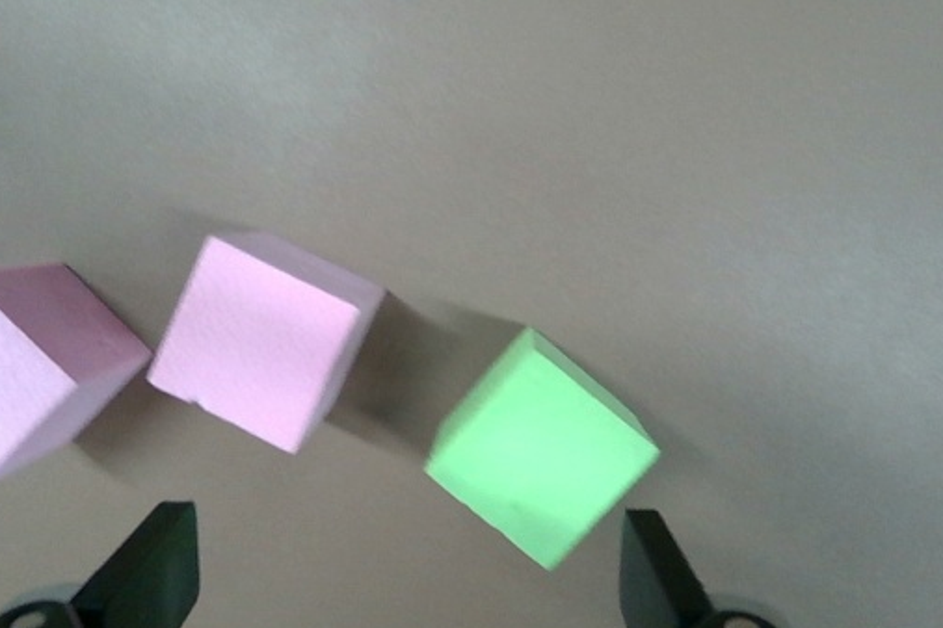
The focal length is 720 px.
Aligning the TCP with the green block @ (540, 446) requires a shift to the right.
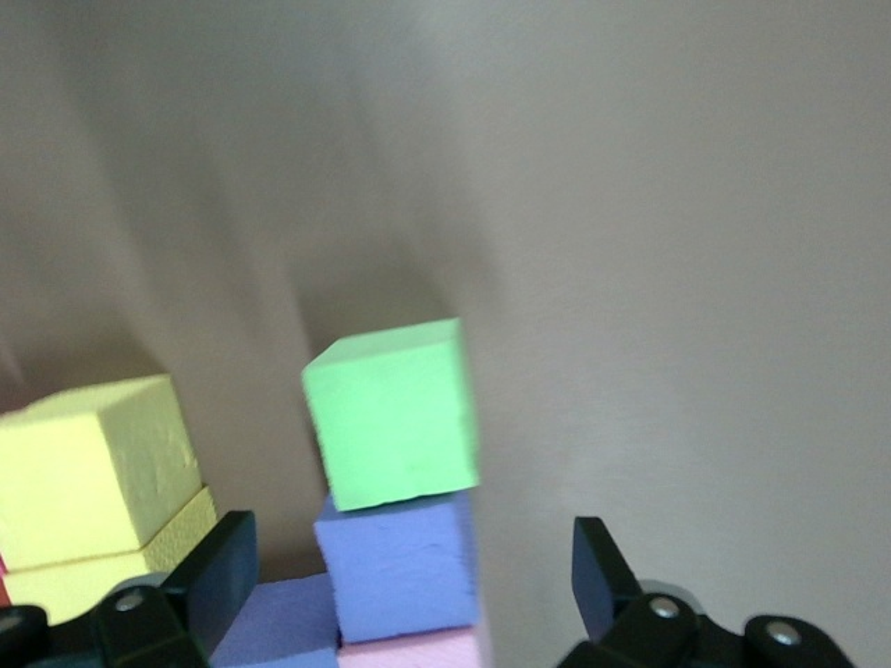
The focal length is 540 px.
Aligning the TCP with the green block @ (393, 414) requires a shift to the left.
